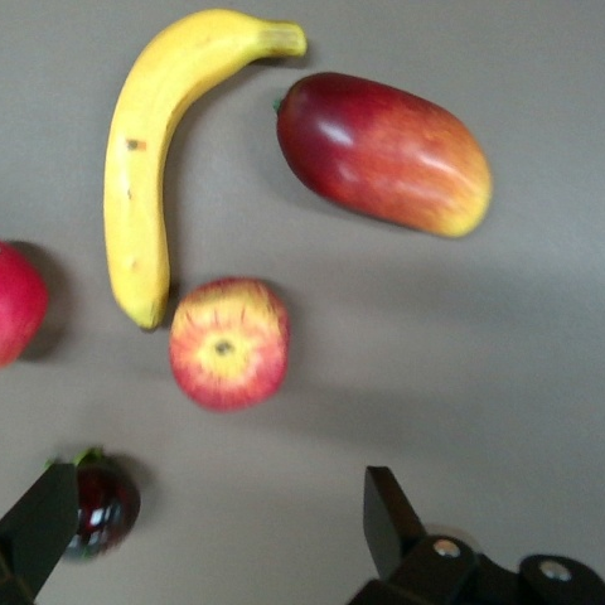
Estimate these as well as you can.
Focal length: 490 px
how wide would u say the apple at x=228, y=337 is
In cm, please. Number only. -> 6.2
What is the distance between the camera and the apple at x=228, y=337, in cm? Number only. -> 25.0
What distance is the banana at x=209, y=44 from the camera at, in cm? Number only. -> 26.1
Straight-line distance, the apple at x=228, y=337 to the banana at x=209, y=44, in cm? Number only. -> 15.7
